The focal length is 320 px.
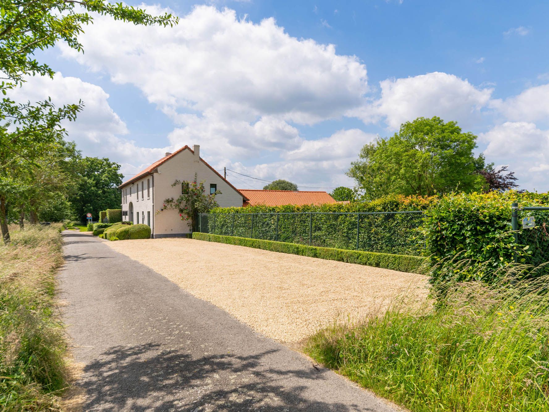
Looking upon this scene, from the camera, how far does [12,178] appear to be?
11784mm

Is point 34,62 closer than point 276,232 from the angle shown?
Yes

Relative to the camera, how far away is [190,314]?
622cm

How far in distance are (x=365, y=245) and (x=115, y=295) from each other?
8732 millimetres

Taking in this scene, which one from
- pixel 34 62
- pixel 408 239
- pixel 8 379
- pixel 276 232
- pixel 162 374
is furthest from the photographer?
pixel 276 232

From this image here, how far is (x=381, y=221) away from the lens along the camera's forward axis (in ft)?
39.0

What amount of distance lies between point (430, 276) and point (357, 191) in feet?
136

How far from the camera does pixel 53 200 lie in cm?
2204

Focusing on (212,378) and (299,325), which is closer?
(212,378)

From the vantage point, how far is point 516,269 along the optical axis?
476 centimetres

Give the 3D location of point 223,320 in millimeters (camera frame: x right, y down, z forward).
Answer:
(-922, 2068, 5899)

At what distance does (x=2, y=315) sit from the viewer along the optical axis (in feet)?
13.7

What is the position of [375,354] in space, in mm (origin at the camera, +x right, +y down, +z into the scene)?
(1203, 1759, 3804)

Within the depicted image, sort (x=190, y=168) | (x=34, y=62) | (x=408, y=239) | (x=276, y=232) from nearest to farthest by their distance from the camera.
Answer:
(x=34, y=62), (x=408, y=239), (x=276, y=232), (x=190, y=168)

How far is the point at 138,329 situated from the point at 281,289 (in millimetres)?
3825

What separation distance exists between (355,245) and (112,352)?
10.1 m

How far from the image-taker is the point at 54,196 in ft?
69.1

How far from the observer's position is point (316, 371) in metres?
3.91

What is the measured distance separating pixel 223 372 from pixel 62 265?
1126cm

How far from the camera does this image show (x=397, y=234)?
37.0 ft

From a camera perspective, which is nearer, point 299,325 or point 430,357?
point 430,357

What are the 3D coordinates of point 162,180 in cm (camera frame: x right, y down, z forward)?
(-984, -220, 2880)

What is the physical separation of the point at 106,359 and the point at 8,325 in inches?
46.3
